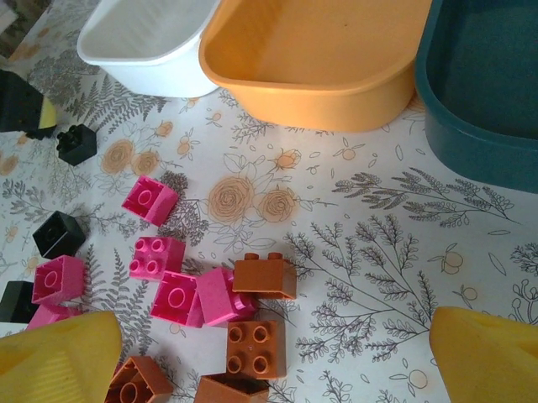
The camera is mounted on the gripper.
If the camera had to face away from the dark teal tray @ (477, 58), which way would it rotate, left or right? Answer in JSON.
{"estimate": "left"}
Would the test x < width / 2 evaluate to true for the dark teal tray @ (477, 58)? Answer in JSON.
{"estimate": "no"}
